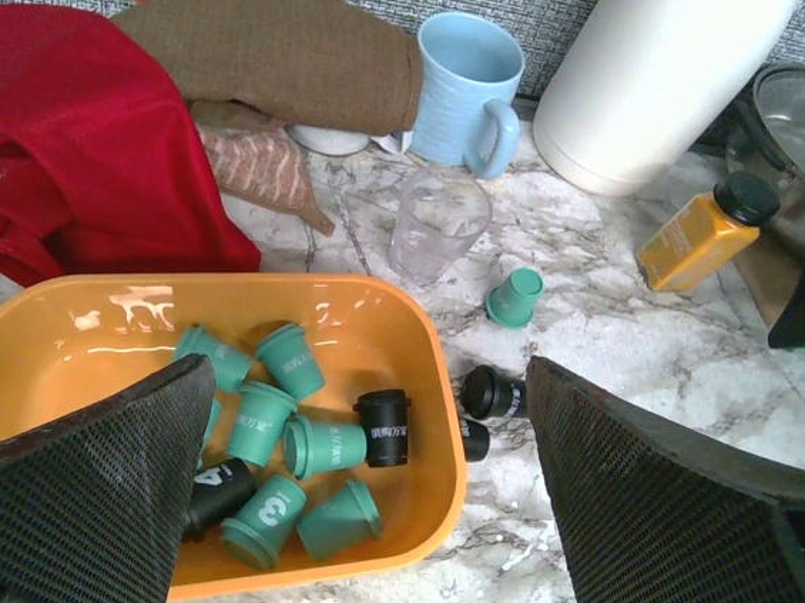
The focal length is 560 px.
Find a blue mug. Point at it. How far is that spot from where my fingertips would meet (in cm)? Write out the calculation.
Where the fingertips would meet: at (349, 367), depth ≈ 15.0 cm
Blue mug: at (466, 126), depth ≈ 44.5 cm
Forward = object depth - fingertip depth = 44.5 - 15.0 = 29.5 cm
Right of the fingertips ≈ 8.1 cm
Down from the fingertips ≈ -15.7 cm
Total distance = sqrt(forward^2 + right^2 + down^2) = sqrt(29.5^2 + 8.1^2 + (-15.7)^2) = 34.4 cm
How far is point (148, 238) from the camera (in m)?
0.372
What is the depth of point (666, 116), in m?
0.438
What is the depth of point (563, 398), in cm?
12.3
